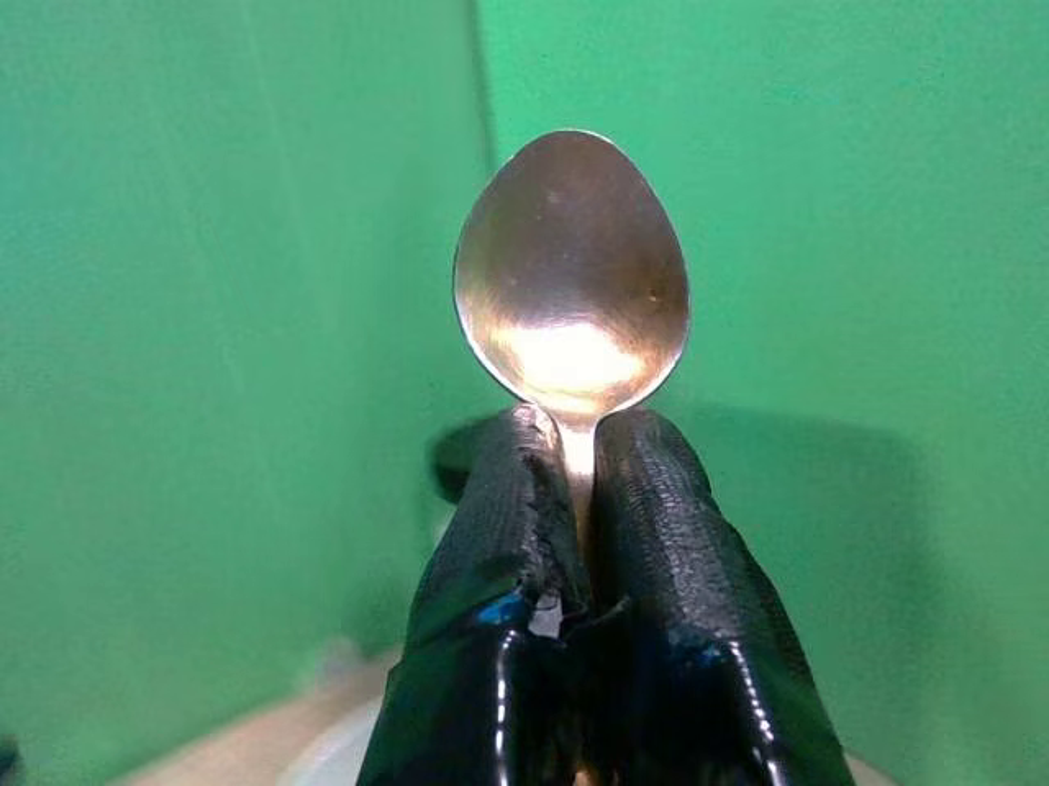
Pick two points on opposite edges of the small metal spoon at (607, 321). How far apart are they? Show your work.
Actual size ≈ 3.7 cm
Opposite edges: (501, 380), (685, 280)
Size in the image = √((685 - 501)² + (380 - 280)²) = 209 px
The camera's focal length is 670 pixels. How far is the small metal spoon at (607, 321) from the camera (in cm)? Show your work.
Depth = focal length × actual size / size in the image = 670 × 3.7 / 209 = 11.9 cm
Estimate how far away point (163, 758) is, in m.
0.38
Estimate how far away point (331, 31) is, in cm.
37.9
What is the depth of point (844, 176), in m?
0.25
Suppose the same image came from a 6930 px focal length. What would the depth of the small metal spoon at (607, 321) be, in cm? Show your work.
Depth = focal length × actual size / size in the image = 6930 × 3.7 / 209 = 122.7 cm
